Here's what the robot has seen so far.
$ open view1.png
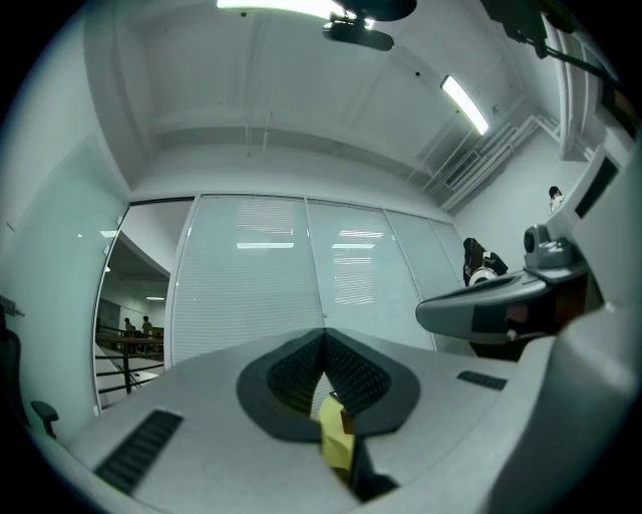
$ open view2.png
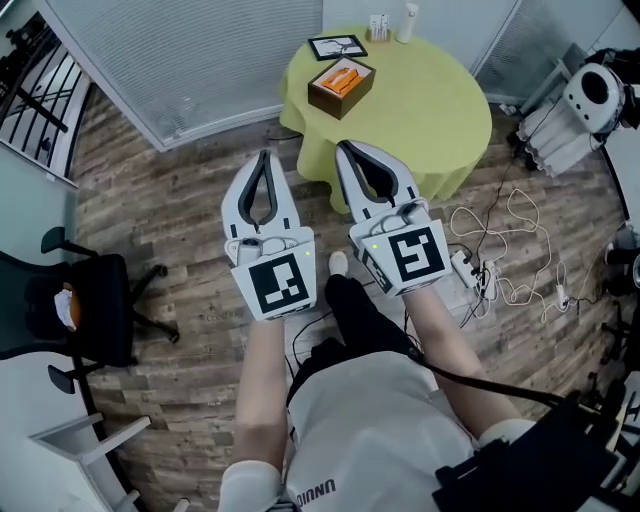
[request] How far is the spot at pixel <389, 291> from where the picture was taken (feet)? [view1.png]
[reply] roughly 4.2 ft
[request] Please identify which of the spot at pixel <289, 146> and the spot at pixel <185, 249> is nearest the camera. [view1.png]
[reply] the spot at pixel <185, 249>
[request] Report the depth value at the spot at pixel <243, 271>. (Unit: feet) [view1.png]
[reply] roughly 3.3 ft
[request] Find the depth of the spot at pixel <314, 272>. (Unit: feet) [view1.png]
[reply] roughly 3.8 ft
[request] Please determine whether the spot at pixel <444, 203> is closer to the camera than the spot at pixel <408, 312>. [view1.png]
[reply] no
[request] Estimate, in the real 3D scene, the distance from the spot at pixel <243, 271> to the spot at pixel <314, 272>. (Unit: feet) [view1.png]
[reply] roughly 1.7 ft
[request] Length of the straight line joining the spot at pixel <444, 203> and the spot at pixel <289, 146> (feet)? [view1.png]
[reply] roughly 11.0 ft
